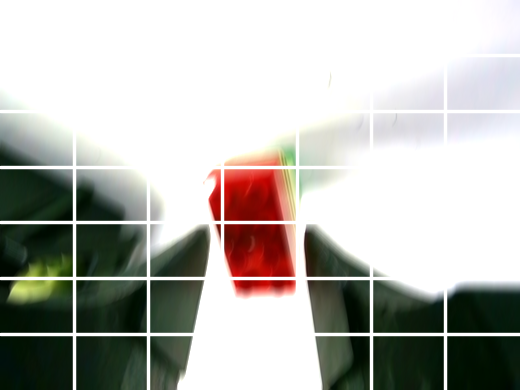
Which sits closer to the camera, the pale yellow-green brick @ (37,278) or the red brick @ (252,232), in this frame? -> The red brick
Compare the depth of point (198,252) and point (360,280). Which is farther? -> Point (198,252)
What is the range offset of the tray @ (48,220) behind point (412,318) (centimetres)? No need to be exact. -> 15 centimeters
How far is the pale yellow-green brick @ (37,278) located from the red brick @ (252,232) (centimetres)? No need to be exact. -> 21 centimeters
